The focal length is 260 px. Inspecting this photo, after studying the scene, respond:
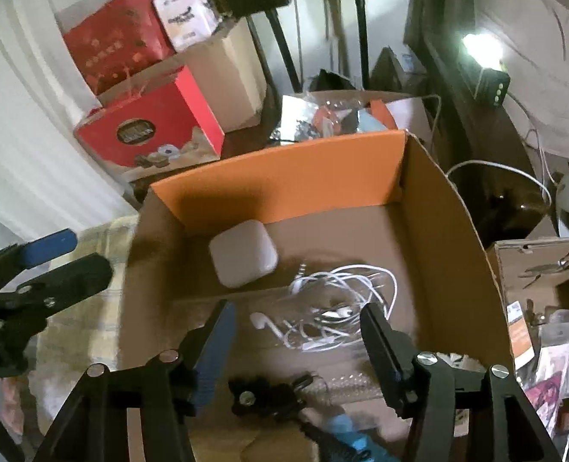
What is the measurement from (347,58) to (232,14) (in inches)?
18.60

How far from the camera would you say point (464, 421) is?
0.097 metres

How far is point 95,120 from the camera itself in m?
0.453

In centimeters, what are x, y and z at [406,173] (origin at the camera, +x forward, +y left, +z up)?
(21.2, -10.7, 5.1)

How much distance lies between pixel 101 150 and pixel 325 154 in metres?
0.615

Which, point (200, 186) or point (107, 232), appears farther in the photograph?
point (107, 232)

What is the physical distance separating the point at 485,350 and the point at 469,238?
0.075 meters

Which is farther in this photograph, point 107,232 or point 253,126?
point 253,126

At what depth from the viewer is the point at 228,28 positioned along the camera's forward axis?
1.458 ft

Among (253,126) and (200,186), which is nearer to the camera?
(200,186)

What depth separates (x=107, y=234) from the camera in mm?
332

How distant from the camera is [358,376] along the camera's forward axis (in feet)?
0.609

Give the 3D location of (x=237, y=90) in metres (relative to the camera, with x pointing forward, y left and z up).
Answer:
(0.533, 0.110, 0.319)

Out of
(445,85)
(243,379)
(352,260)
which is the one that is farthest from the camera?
(445,85)

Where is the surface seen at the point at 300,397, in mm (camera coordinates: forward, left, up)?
(180, -11, -133)

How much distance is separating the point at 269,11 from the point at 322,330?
0.681 m

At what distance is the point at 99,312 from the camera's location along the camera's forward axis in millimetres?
274

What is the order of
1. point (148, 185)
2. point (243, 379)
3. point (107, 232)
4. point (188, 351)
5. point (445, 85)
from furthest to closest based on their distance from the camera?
point (148, 185), point (445, 85), point (107, 232), point (243, 379), point (188, 351)

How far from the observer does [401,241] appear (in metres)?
0.232

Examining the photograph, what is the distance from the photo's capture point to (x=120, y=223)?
333mm

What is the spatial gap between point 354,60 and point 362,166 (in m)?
0.789

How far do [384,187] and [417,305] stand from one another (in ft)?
0.370

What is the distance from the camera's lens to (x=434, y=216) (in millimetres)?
182
